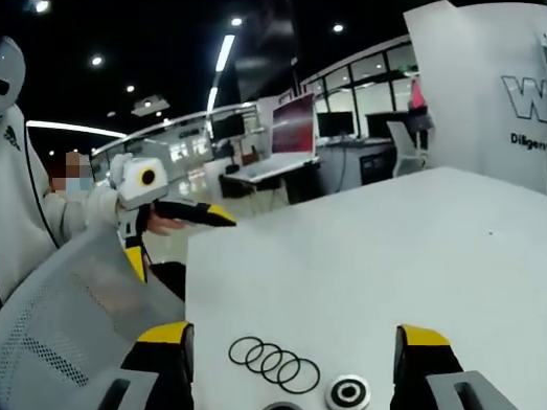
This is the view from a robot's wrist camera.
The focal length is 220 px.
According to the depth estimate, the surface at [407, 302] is 9.0 in from the camera.
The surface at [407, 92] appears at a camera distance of 97.3 in.
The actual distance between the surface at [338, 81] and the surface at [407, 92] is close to 64.4 in.
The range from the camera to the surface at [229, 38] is 86.5 in.
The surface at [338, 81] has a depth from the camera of 147.1 in.
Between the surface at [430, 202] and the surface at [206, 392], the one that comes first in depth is the surface at [206, 392].
